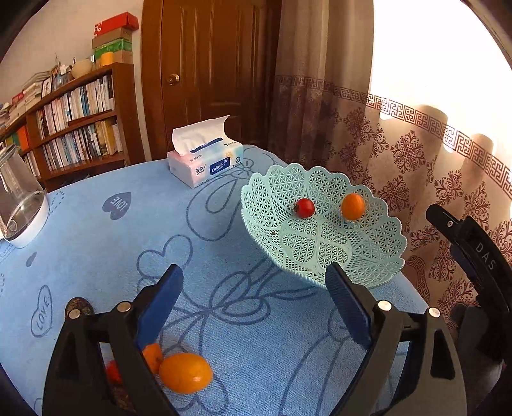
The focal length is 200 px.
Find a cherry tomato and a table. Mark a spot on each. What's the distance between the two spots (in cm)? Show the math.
Cherry tomato: at (304, 207), depth ≈ 26.8 cm
Table: at (96, 240), depth ≈ 22.1 cm
Gap in the image plane ≈ 30.7 cm
Depth gap = 26.8 − 22.1 = 4.7 cm
Distance = √(gap in the image plane² + depth gap²) = √(30.7² + 4.7²) = 31.1 cm
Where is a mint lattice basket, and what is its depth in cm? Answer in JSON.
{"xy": [378, 262], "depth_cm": 19.6}
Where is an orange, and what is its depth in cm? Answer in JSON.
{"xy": [353, 206], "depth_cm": 24.9}
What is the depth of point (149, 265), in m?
0.205
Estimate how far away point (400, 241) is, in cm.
18.6
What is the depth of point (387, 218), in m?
0.226
